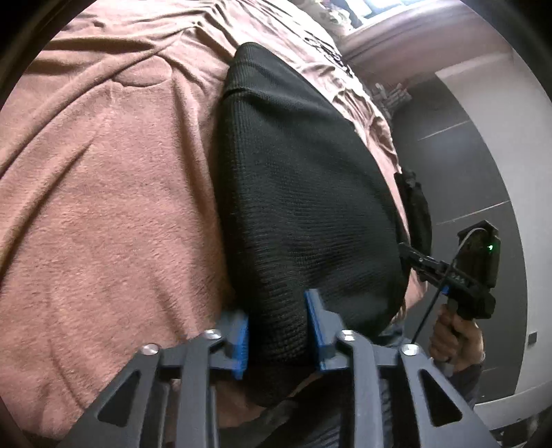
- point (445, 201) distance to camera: 112.8cm
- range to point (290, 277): 10.5cm
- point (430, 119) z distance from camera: 118.2cm
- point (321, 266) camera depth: 12.8cm
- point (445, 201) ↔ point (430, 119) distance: 72.0cm
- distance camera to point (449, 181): 110.3cm
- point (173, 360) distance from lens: 6.0cm
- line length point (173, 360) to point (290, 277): 6.8cm
